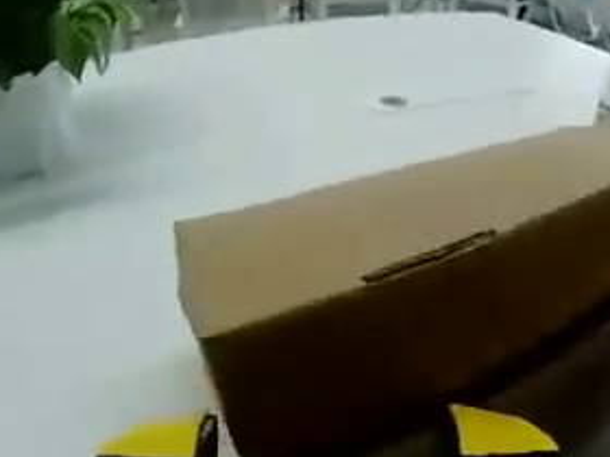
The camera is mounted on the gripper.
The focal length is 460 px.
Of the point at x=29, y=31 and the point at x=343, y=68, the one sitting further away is the point at x=343, y=68.
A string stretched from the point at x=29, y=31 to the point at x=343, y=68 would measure 49.8 cm.
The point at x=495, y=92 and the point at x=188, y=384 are 59.7 cm apart.
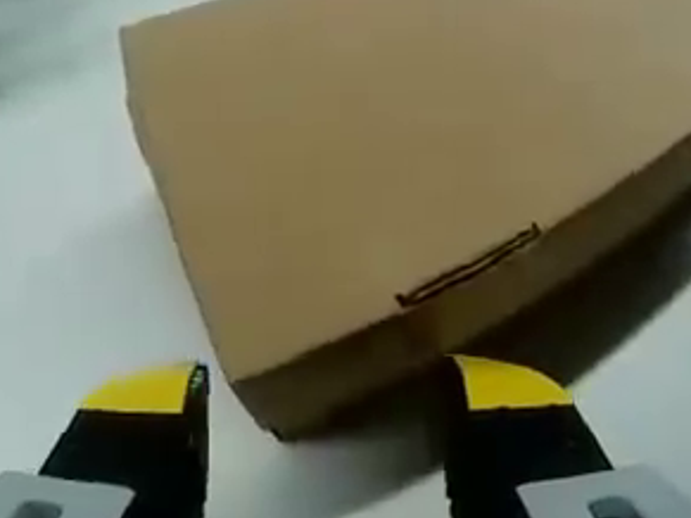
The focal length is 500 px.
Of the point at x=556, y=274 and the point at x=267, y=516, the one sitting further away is the point at x=267, y=516.
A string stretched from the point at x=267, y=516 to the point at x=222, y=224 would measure 11.3 cm.
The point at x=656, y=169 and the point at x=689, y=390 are 11.2 cm apart.
